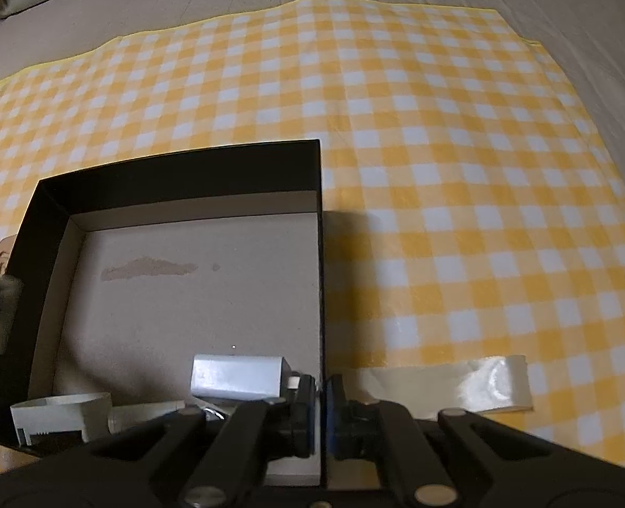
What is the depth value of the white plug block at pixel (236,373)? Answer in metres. 0.184 metres.
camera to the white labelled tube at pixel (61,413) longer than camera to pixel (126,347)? Nope.
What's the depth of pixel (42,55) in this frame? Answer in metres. 0.461 metres.
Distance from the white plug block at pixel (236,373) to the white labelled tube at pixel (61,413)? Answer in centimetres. 9.5 centimetres.
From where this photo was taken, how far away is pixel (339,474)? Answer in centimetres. 16.9 centimetres.
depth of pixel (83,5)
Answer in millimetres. 546 millimetres.
